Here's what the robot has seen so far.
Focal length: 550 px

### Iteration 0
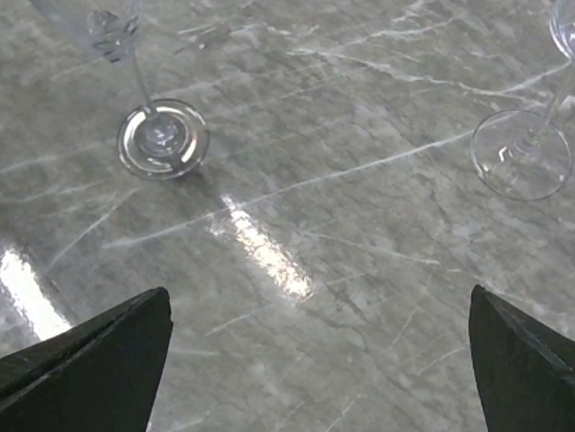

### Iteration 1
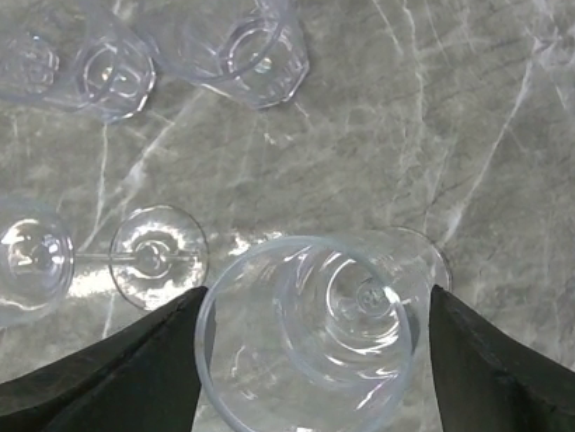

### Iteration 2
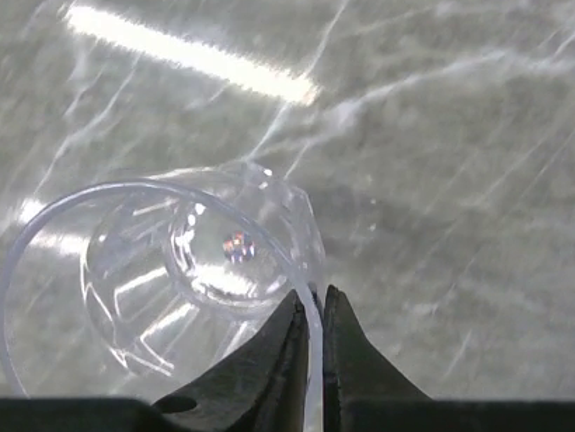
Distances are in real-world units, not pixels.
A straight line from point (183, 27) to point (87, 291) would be 6.1 in long.
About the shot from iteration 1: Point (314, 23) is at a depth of 14.8 in.
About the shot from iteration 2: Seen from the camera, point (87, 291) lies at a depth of 12.8 in.
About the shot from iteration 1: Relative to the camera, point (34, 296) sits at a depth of 16.4 in.
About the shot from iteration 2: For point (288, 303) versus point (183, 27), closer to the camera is point (288, 303).
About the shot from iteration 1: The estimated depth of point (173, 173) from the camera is 15.6 in.
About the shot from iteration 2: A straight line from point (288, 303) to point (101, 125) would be 8.2 in long.
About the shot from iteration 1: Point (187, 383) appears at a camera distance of 5.1 in.
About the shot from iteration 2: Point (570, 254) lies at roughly 9.9 in from the camera.
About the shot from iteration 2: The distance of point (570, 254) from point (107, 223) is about 9.6 in.
